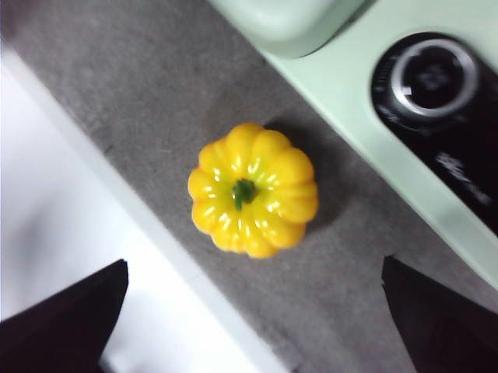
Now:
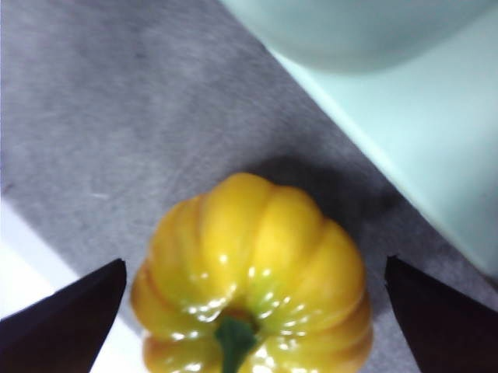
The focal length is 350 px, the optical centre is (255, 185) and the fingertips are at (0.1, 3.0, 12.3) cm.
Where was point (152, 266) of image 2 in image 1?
[201, 165]
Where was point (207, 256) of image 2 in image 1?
[228, 156]
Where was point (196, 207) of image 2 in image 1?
[223, 138]
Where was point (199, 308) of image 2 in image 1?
[224, 177]
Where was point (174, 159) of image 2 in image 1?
[212, 126]
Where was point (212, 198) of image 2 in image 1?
[231, 134]
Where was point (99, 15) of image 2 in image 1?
[175, 47]
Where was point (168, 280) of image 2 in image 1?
[209, 168]
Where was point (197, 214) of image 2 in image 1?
[223, 140]
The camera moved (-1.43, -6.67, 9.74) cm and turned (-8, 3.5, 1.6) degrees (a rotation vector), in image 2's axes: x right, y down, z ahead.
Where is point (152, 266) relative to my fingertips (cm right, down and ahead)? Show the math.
Match in image 1: (201, 165)
Lens distortion: small
Corrected for the turn = (201, 165) rotated by (8, -3.5, -1.6) degrees = (176, 117)
Disparity in y = 117 - 266 = -149 px
Pixels from centre = 117 - 185 = -68 px
Depth = (focal length * move down - pixels from centre * move ahead) / disparity = (350 * (-6.67) - (-68) * 9.74) / (-149) = (-2334.5 - (-662.32)) / (-149) = -1672.18 / (-149) = 11.2 cm
Right of the camera = (x - centre x) * depth / focal length = (152 - 255) * 11.2 / 350 = -3.3 cm
Down from the camera = (y - centre y) * depth / focal length = (266 - 185) * 11.2 / 350 = 2.6 cm
From the fingertips = (right, down, depth) - fingertips = (-3.3, 2.6, 11.2) - (0.1, 3.0, 12.3) = (-3.4, -0.4, -1.1) cm
Between the fingers? maybe
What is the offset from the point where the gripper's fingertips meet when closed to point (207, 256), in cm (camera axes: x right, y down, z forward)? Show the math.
Match in image 1: (228, 156)
Lens distortion: small
Corrected for the turn = (228, 156) rotated by (8, -3.5, -1.6) degrees = (204, 107)
Disparity in y = 107 - 256 = -149 px
Pixels from centre = 107 - 185 = -78 px
Depth = (focal length * move down - pixels from centre * move ahead) / disparity = (350 * (-6.67) - (-78) * 9.74) / (-149) = (-2334.5 - (-759.72)) / (-149) = -1574.78 / (-149) = 10.6 cm
Right of the camera = (x - centre x) * depth / focal length = (207 - 255) * 10.6 / 350 = -1.5 cm
Down from the camera = (y - centre y) * depth / focal length = (256 - 185) * 10.6 / 350 = 2.2 cm
From the fingertips = (right, down, depth) - fingertips = (-1.5, 2.2, 10.6) - (0.1, 3.0, 12.3) = (-1.6, -0.8, -1.7) cm
Between the fingers? maybe
